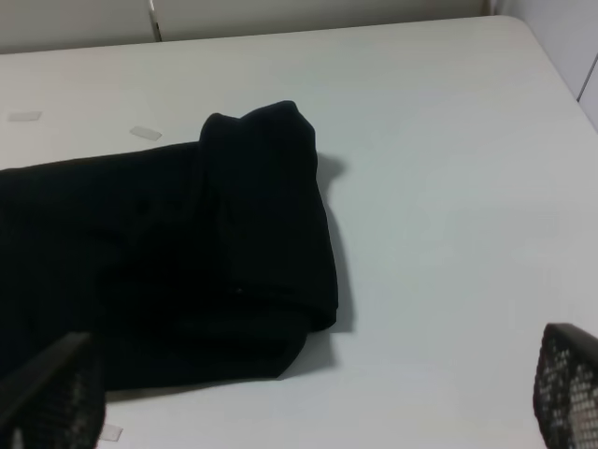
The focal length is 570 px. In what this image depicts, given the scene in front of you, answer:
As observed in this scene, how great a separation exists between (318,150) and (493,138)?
0.170m

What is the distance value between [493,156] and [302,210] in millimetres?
204

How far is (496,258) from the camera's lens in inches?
17.99

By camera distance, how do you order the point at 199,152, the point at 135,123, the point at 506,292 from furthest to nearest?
the point at 135,123
the point at 199,152
the point at 506,292

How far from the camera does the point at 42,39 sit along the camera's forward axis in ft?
2.248

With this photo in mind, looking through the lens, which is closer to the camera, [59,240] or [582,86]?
[59,240]

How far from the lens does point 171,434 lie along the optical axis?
0.372 meters

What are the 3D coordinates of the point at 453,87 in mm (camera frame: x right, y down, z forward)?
(162, -146, 607)

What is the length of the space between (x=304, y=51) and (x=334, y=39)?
0.043m

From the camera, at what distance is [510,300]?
1.413 ft

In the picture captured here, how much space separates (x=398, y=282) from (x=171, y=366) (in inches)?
7.11

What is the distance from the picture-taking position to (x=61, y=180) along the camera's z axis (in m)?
0.496

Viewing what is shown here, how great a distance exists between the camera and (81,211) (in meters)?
0.473

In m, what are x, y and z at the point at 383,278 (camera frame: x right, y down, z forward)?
(0.065, 0.042, 0.447)

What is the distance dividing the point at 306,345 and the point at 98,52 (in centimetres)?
44.9

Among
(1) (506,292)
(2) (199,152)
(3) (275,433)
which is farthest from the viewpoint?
(2) (199,152)

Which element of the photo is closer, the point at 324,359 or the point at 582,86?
the point at 324,359

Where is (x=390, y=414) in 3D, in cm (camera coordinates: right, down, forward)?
(5.8, 12.5, 37.6)

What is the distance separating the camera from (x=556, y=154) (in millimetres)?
535

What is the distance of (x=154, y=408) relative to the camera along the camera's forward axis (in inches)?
15.08

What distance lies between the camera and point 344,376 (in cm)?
39.4

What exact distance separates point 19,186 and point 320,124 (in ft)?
0.924
